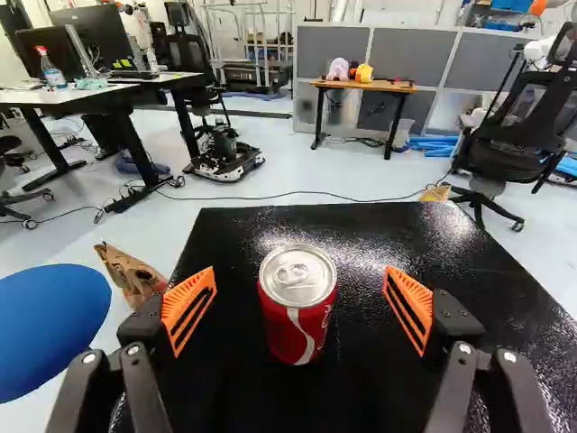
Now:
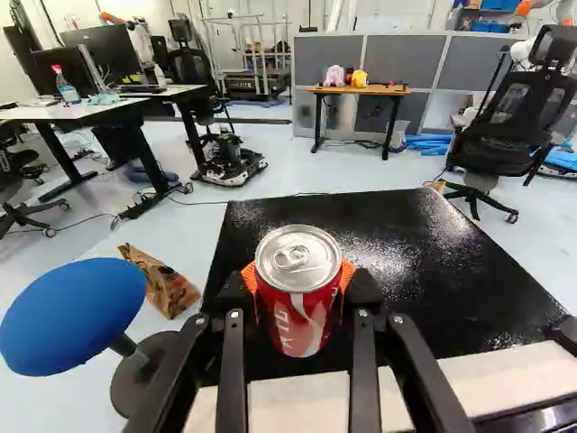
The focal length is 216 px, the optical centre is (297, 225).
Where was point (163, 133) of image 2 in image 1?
[157, 122]
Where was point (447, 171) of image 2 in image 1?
[451, 174]
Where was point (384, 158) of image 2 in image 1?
[386, 157]
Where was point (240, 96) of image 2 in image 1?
[240, 88]
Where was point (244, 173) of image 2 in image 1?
[240, 168]
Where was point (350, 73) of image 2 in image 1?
[354, 67]
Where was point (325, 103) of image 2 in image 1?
[328, 97]
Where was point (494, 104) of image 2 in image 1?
[507, 105]
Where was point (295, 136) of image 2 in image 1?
[294, 131]
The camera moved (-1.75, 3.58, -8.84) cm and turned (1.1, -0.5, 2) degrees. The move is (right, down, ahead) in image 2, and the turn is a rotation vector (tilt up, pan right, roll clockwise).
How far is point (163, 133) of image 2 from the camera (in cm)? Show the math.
In image 1: (157, 122)
Lens distortion: small
With the camera's turn undone = (157, 122) rotated by (-1.1, 0.5, -2) degrees = (157, 132)
Disparity in x = 157 - 163 = -6 px, too small to triangulate
Depth ≈ 354.2 cm
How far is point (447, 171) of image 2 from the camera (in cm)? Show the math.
In image 1: (451, 174)
Lens distortion: small
With the camera's turn undone = (451, 174) rotated by (-1.1, 0.5, -2) degrees = (451, 173)
Disparity in x = 451 - 447 = 4 px, too small to triangulate
Depth ≈ 229.6 cm
